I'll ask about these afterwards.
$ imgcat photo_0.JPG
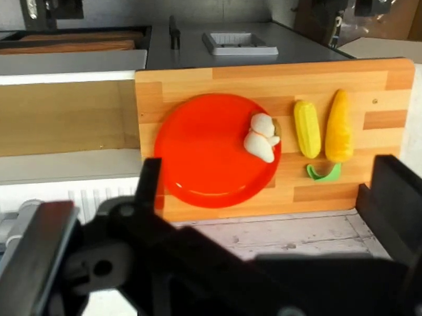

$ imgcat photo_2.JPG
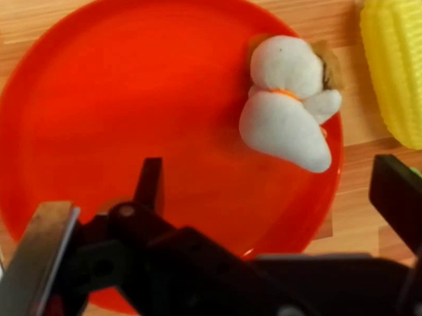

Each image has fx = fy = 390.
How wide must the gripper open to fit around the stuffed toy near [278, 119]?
4.8 centimetres
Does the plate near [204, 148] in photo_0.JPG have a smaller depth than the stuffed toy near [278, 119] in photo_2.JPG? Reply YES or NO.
NO
